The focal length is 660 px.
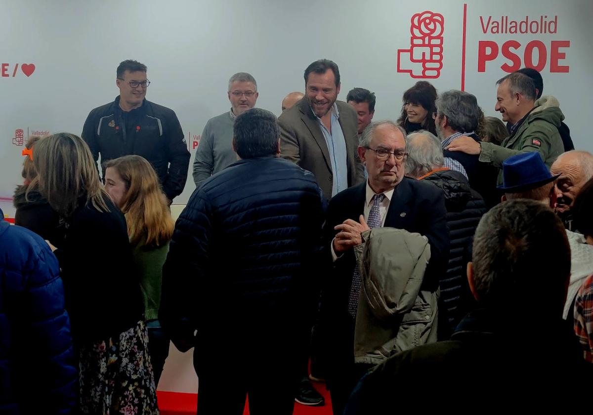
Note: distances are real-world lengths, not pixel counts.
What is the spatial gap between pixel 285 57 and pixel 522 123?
2.30 metres

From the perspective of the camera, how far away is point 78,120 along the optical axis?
5828 millimetres

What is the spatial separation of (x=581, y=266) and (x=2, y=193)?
212 inches

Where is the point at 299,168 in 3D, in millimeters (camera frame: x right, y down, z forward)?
(12, -144, 2432)

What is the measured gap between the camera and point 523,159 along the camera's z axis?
2.40 meters

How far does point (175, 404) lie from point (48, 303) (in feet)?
5.48

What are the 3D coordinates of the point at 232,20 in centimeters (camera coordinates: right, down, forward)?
(-53, -156, 548)

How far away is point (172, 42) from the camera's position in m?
5.60

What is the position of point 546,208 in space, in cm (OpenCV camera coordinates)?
(47, 0, 124)

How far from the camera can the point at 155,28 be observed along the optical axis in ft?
18.4

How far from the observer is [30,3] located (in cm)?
579

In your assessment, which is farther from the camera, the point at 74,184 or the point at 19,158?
the point at 19,158

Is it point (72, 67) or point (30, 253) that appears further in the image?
point (72, 67)

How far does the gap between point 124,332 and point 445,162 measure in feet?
5.35

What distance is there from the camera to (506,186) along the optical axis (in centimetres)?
244

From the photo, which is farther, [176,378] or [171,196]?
[171,196]

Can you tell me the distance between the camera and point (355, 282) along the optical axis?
94.1 inches

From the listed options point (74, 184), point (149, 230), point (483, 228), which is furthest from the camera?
point (149, 230)

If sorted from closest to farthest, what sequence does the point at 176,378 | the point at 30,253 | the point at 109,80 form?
the point at 30,253
the point at 176,378
the point at 109,80

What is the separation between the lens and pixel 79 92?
5.78 metres

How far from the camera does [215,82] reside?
18.3 feet

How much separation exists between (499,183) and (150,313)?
6.49 feet

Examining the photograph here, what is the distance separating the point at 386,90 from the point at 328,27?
69cm
